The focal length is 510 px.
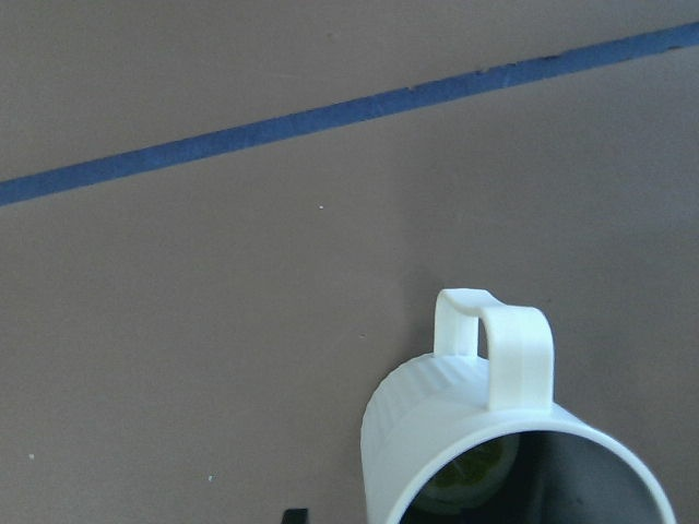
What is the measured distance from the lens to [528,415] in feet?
0.471

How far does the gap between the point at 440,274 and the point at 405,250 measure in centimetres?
1.9

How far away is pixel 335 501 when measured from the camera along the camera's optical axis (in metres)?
0.228

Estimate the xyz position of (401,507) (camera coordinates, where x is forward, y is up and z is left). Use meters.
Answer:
(0.146, -0.069, -0.015)

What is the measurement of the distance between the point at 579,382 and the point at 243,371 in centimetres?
15.2

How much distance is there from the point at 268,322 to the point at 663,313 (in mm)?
179

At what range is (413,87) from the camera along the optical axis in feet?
0.726

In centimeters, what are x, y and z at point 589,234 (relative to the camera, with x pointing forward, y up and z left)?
(22.8, 1.4, -10.7)

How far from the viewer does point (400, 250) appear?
0.736 feet

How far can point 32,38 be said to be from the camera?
8.37 inches

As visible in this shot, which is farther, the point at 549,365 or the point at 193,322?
the point at 193,322

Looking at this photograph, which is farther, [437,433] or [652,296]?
[652,296]

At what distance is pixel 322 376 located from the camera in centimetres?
22.5

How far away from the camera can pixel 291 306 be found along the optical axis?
8.79 inches

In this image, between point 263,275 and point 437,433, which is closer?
point 437,433

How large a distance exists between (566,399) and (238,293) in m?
0.155

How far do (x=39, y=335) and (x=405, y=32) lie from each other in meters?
0.205

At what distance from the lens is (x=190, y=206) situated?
21.9 centimetres

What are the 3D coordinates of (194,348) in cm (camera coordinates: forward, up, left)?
(22.2, -3.7, 6.8)

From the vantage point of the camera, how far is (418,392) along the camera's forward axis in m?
0.186

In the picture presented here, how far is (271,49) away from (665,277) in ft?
0.666
